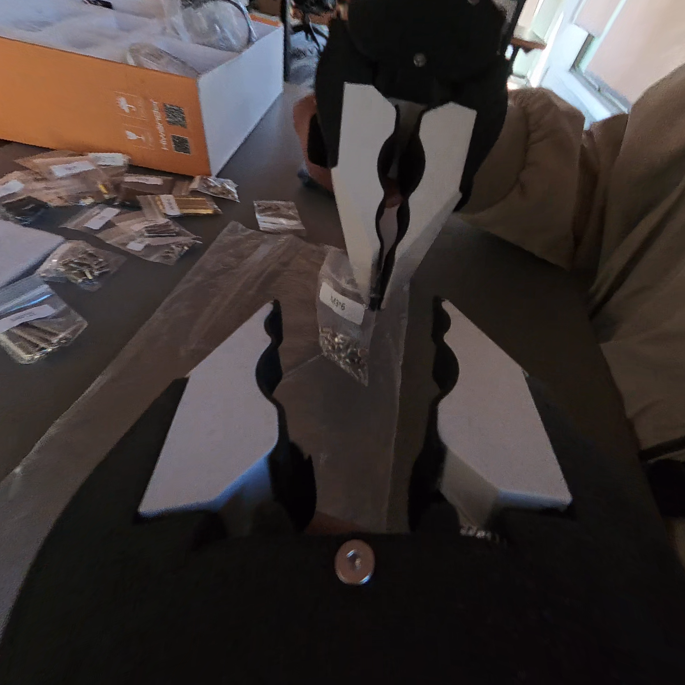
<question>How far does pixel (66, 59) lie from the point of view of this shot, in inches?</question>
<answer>~11in.</answer>
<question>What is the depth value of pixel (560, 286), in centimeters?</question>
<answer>~32cm.</answer>
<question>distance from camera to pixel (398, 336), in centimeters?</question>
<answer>~25cm.</answer>
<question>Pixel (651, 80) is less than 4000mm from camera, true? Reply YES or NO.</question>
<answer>YES.</answer>
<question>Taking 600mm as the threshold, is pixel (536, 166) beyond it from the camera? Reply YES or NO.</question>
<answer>NO.</answer>
